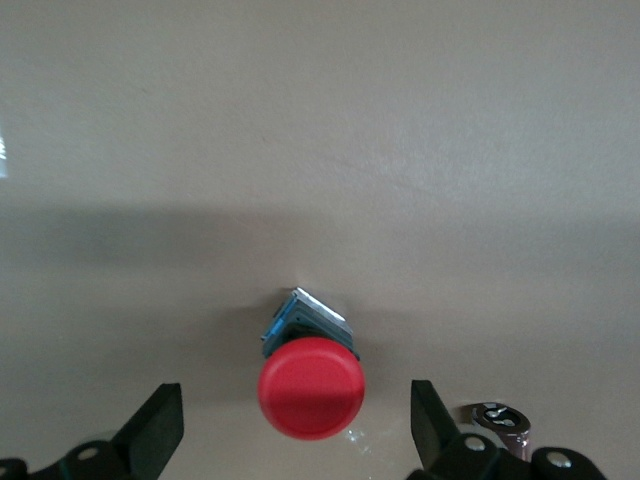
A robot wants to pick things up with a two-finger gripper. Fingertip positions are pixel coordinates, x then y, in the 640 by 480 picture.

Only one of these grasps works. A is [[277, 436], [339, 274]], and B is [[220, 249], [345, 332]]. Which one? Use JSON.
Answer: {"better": "A", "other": "finger_hits_object"}

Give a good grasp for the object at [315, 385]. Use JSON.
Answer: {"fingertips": [[238, 366], [380, 350]]}

